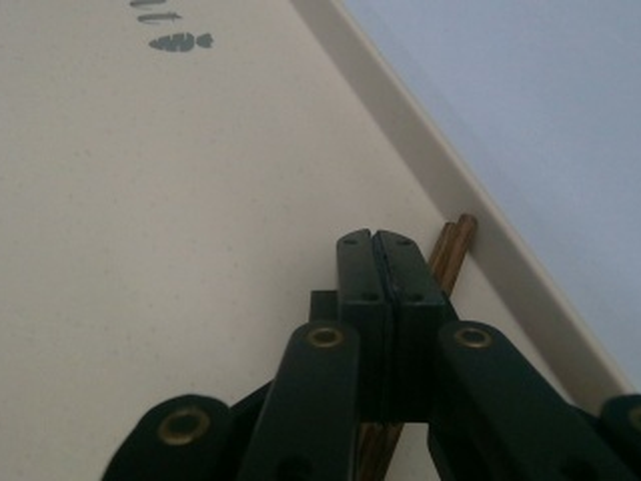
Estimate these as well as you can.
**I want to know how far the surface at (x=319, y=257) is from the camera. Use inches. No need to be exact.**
5 inches

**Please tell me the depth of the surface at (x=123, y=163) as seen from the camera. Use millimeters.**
126 millimeters

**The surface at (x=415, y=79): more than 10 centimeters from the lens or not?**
yes

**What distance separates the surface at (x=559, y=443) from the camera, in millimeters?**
48 millimeters

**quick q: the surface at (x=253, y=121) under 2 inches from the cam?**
no

